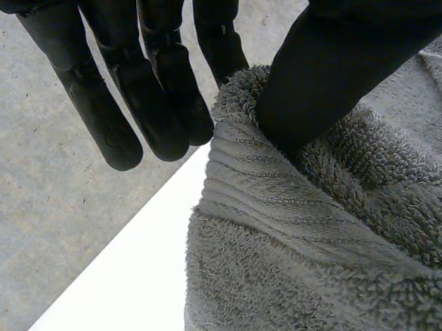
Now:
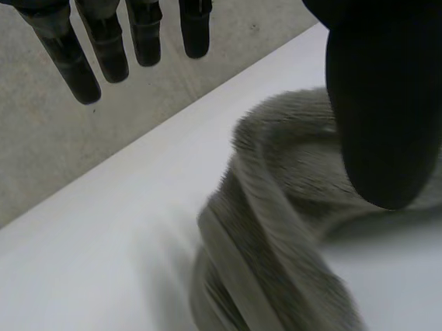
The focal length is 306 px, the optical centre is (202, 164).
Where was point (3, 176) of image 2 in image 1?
[3, 292]
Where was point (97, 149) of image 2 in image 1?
[95, 237]
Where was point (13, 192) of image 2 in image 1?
[16, 305]
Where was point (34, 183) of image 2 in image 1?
[37, 290]
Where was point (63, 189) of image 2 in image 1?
[68, 288]
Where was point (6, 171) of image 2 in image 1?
[5, 285]
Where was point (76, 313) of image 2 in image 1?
out of view
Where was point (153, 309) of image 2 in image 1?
out of view
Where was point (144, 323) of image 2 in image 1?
out of view
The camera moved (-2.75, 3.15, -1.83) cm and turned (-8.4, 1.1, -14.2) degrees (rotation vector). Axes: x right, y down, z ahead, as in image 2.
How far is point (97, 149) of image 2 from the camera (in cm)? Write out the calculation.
Same point in image 1: (95, 237)
Lens distortion: small
Corrected for the turn = (95, 237) rotated by (8.4, -1.1, 14.2) degrees = (81, 163)
Parallax in x = 81 - 97 = -16 px
Pixels from centre = 81 - 202 = -121 px
Depth = (focal length * move right - pixels from centre * move ahead) / parallax = (306 * (-2.75) - (-121) * (-1.83)) / (-16) = (-841.5 - 221.43) / (-16) = -1062.93 / (-16) = 66.4 cm
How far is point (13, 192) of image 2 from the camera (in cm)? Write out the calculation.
Same point in image 1: (16, 305)
Lens distortion: small
Corrected for the turn = (16, 305) rotated by (8.4, -1.1, 14.2) degrees = (-7, 208)
Parallax in x = -7 - 13 = -20 px
Pixels from centre = -7 - 202 = -209 px
Depth = (focal length * move right - pixels from centre * move ahead) / parallax = (306 * (-2.75) - (-209) * (-1.83)) / (-20) = (-841.5 - 382.47) / (-20) = -1223.97 / (-20) = 61.2 cm
